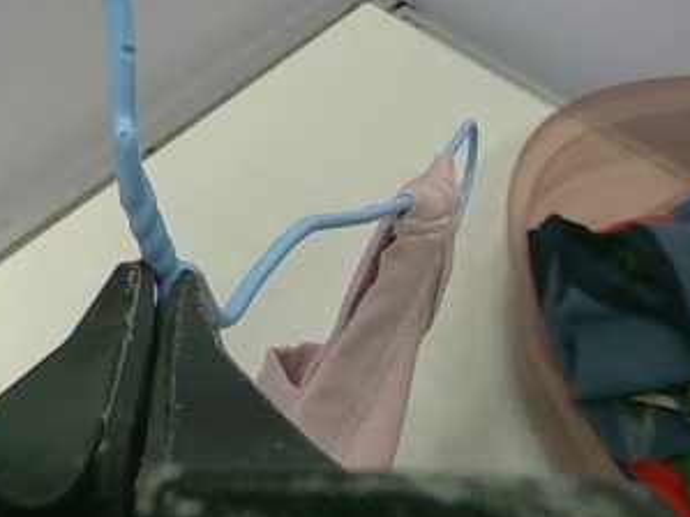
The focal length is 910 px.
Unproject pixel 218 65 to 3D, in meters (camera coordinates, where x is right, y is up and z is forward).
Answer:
(-0.124, 0.188, 0.870)

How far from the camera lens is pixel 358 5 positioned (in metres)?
0.96

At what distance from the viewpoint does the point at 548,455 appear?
2.233 feet

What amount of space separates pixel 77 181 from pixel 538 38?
47.5 cm

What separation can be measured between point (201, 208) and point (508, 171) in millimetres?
276

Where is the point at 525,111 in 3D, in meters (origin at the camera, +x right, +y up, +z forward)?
(0.166, 0.139, 0.887)

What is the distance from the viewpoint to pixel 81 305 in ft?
2.30

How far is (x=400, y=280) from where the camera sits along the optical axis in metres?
0.29

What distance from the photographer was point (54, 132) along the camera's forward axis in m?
0.74

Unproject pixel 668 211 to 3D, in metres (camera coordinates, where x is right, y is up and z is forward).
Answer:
(0.254, 0.040, 0.775)

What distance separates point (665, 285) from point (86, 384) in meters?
0.55

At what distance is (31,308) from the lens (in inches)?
27.24

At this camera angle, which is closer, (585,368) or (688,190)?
(585,368)

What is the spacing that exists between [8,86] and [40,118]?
0.06m

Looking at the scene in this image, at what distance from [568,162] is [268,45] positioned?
1.074 feet

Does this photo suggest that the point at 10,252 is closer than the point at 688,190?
Yes

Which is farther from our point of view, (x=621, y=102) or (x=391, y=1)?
(x=391, y=1)

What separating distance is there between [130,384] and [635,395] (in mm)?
543

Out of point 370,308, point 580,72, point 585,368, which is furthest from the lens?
point 580,72

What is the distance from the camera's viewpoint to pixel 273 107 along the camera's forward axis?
854 millimetres

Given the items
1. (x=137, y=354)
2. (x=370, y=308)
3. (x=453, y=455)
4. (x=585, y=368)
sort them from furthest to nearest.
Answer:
1. (x=453, y=455)
2. (x=585, y=368)
3. (x=370, y=308)
4. (x=137, y=354)

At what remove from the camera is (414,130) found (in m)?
0.85

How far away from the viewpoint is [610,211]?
773 millimetres
